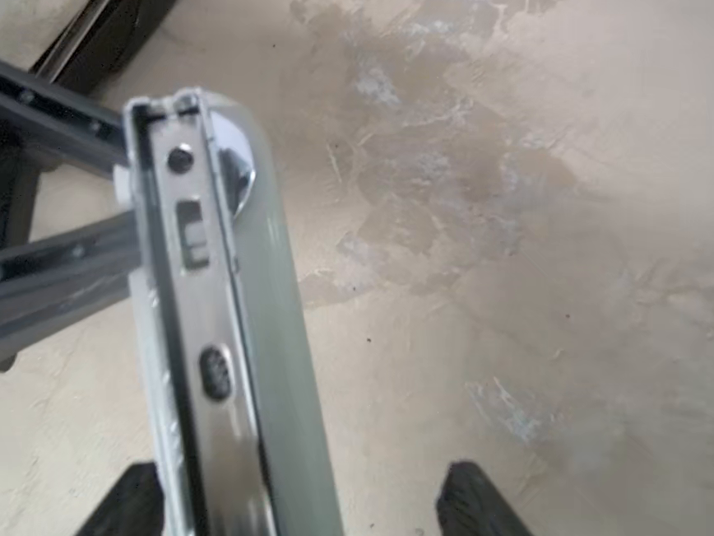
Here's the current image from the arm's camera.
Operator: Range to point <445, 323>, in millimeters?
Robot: Approximately 209 millimeters
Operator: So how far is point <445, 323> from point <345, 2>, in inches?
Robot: Approximately 6 inches
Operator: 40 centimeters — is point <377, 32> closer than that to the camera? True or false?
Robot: True
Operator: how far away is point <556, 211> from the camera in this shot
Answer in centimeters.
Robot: Approximately 21 centimeters
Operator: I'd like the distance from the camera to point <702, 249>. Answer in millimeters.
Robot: Approximately 197 millimeters
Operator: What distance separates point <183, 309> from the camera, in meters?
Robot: Approximately 0.09 meters
